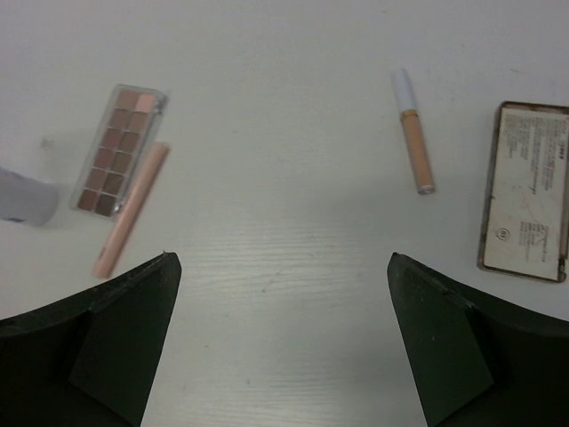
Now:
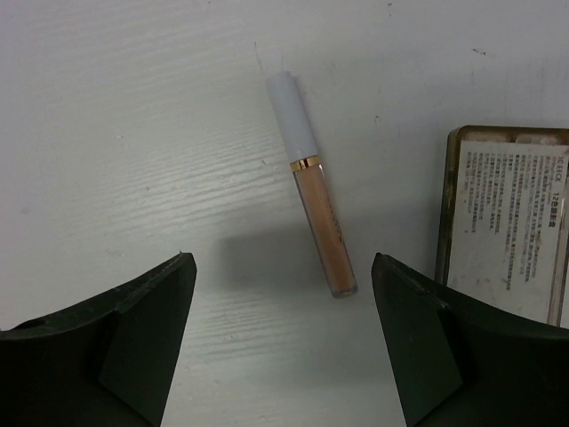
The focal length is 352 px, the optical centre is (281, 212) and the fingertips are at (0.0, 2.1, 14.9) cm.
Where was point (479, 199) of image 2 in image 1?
[514, 140]
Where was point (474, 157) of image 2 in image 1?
[510, 117]
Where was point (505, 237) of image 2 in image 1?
[530, 161]
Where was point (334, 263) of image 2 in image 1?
[421, 170]
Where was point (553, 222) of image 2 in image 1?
[562, 156]
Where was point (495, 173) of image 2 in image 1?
[523, 126]
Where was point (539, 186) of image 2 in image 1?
[551, 135]
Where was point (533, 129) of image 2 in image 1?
[547, 105]
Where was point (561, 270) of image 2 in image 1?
out of view
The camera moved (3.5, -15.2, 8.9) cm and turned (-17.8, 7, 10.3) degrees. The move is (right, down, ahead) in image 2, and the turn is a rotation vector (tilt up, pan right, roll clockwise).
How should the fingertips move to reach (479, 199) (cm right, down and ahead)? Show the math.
Match in image 1: (514, 140)
Lens distortion: small
Corrected for the turn = (514, 140) rotated by (17.8, -7, -10.3) degrees = (456, -17)
Parallax in y = -17 - 199 = -216 px
Pixels from centre = -17 - 212 = -229 px
Depth = (focal length * move down - pixels from centre * move ahead) / parallax = (352 * (-15.2) - (-229) * 8.9) / (-216) = (-5350.4 - (-2038.1)) / (-216) = -3312.3 / (-216) = 15.3 cm
Right of the camera = (x - centre x) * depth / focal length = (479 - 281) * 15.3 / 352 = 8.6 cm
Down from the camera = (y - centre y) * depth / focal length = (199 - 212) * 15.3 / 352 = -0.6 cm
Offset = (right, down, depth) - fingertips = (8.6, -0.6, 15.3) - (0.0, 2.1, 14.9) = (8.6, -2.7, 0.4) cm
Would closing now pinch that exact spot? no
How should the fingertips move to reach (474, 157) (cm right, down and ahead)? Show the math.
Match in image 1: (510, 117)
Lens distortion: small
Corrected for the turn = (510, 117) rotated by (17.8, -7, -10.3) degrees = (452, -45)
Parallax in y = -45 - 157 = -202 px
Pixels from centre = -45 - 212 = -257 px
Depth = (focal length * move down - pixels from centre * move ahead) / parallax = (352 * (-15.2) - (-257) * 8.9) / (-202) = (-5350.4 - (-2287.3)) / (-202) = -3063.1 / (-202) = 15.2 cm
Right of the camera = (x - centre x) * depth / focal length = (474 - 281) * 15.2 / 352 = 8.3 cm
Down from the camera = (y - centre y) * depth / focal length = (157 - 212) * 15.2 / 352 = -2.4 cm
Offset = (right, down, depth) - fingertips = (8.3, -2.4, 15.2) - (0.0, 2.1, 14.9) = (8.3, -4.5, 0.3) cm
Would closing now pinch that exact spot? no
